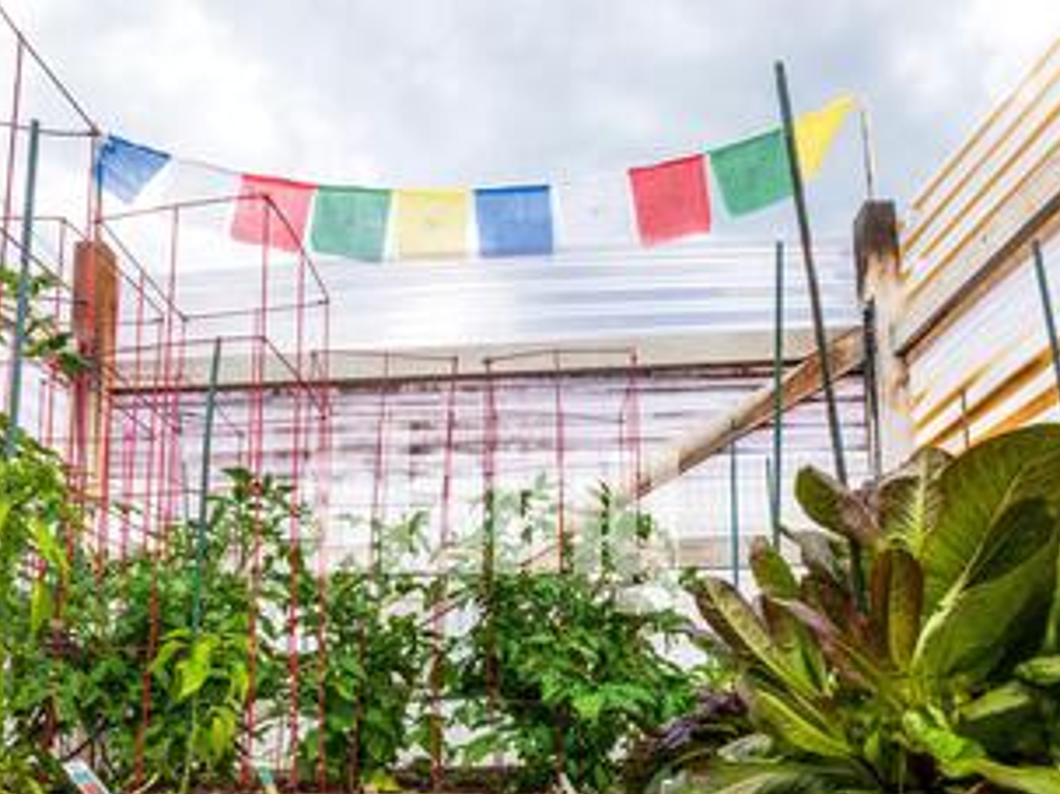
> how far is it point (743, 155) to the colored bunting flag at (495, 208)
My estimate is 0.6 meters.
> Of the two, point (743, 155) and point (1026, 715), which is closest to the camera?
Point (1026, 715) is the nearer one.
> Point (708, 302) is how far from point (1026, 715)?
Around 2.2 meters.
> Give the depth of the colored bunting flag at (495, 208) relative to the camera.
I'd say 3.1 meters.
> Depth estimate for point (561, 299), please.
Depth: 3.4 meters.
> What depth would a depth sensor at the camera report for point (708, 302)?
Close to 3.3 meters.
